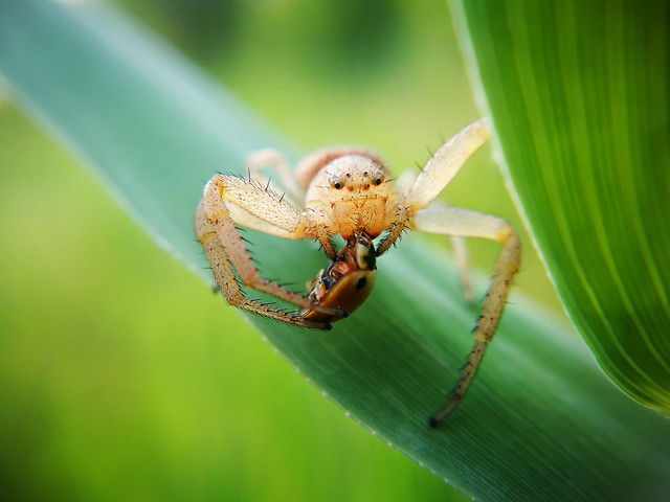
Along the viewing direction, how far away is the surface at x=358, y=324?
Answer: Approx. 3.0 cm.
